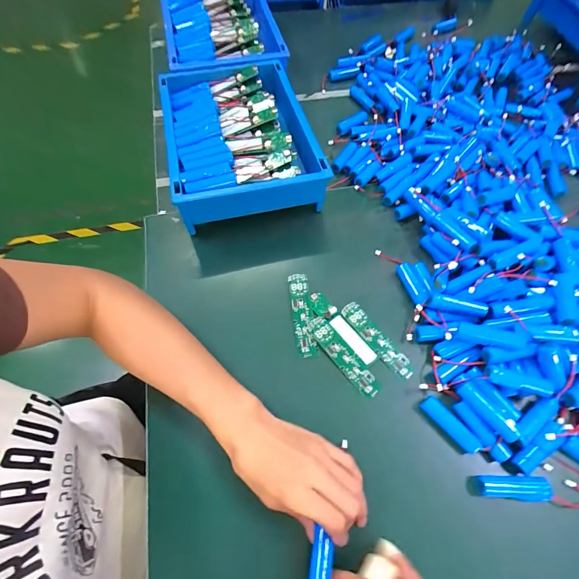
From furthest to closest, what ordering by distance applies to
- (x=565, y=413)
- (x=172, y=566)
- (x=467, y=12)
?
(x=467, y=12), (x=565, y=413), (x=172, y=566)

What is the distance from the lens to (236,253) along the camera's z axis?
1.556 feet

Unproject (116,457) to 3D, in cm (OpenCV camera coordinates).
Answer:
(-21.0, 20.4, 39.0)

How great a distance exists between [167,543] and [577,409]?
468 mm

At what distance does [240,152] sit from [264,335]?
260mm

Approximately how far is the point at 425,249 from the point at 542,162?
283 millimetres

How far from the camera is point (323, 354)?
39.9cm

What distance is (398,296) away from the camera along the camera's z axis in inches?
17.71

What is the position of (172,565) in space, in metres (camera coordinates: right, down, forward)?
(-0.114, 0.268, 0.312)

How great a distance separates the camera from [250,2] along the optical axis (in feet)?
2.07

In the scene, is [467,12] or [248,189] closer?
[248,189]

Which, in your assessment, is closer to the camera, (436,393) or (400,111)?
(436,393)

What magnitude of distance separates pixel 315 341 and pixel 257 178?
229 millimetres

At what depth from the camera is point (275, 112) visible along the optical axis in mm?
466

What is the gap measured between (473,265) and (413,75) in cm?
45.2

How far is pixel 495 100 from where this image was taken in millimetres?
641

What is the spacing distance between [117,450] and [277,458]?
0.23 meters

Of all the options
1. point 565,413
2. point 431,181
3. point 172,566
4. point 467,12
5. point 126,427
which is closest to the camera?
point 172,566

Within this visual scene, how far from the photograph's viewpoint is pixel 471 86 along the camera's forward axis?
0.68 meters

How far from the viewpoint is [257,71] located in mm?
540

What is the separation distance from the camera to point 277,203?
0.46 meters

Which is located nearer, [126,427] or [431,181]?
[126,427]

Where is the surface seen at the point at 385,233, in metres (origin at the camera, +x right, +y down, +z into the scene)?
(0.148, -0.086, 0.497)
